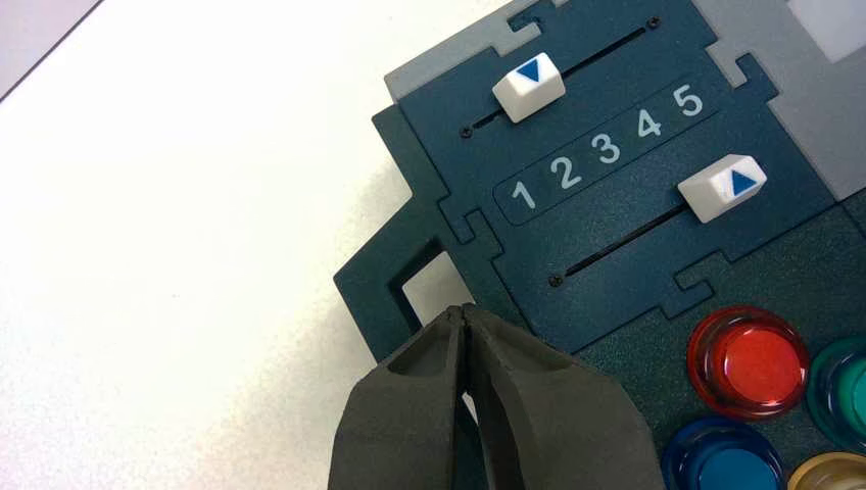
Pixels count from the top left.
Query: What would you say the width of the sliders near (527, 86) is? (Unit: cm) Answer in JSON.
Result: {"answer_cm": 1.9}
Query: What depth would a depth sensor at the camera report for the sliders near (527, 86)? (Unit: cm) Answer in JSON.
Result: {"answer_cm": 13.2}
